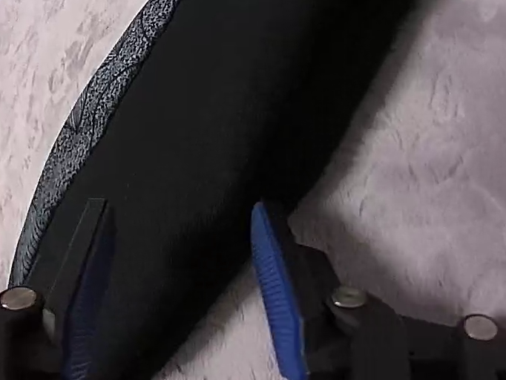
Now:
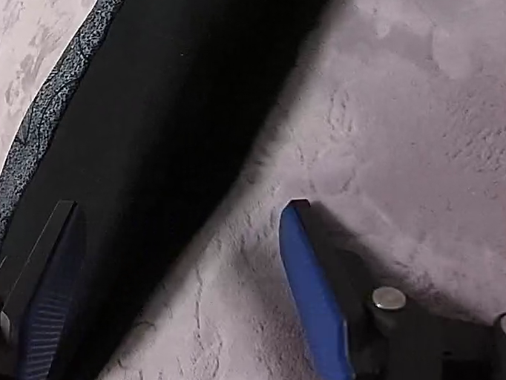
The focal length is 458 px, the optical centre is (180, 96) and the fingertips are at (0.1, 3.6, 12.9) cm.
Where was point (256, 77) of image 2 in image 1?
[347, 61]
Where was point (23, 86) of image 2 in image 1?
[69, 73]
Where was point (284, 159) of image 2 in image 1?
[380, 146]
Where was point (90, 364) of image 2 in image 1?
[147, 367]
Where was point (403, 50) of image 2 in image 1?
out of view
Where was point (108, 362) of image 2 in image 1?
[165, 366]
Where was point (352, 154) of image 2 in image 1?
[458, 139]
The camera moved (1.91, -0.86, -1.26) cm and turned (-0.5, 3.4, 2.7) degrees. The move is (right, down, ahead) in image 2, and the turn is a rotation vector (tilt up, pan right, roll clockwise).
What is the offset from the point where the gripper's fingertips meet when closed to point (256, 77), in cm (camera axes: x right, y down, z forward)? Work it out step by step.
Same point in image 1: (347, 61)
Lens distortion: too large to triangulate
Estimated depth ≈ 15.2 cm
Right of the camera = (x - centre x) · depth / focal length = (256 - 180) · 15.2 / 458 = 2.5 cm
Down from the camera = (y - centre y) · depth / focal length = (77 - 96) · 15.2 / 458 = -0.6 cm
Offset = (right, down, depth) - fingertips = (2.5, -0.6, 15.2) - (0.1, 3.6, 12.9) = (2.4, -4.2, 2.3) cm
If I closed now, would that point be between the fingertips? no
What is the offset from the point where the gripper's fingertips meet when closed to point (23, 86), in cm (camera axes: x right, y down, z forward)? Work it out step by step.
Same point in image 1: (69, 73)
Lens distortion: too large to triangulate
Estimated depth ≈ 35.9 cm
Right of the camera ≈ -12.8 cm
Down from the camera ≈ -0.8 cm
Offset = (right, down, depth) - fingertips = (-12.8, -0.8, 35.9) - (0.1, 3.6, 12.9) = (-12.9, -4.4, 23.0) cm
If I closed now, would that point be between the fingertips? no
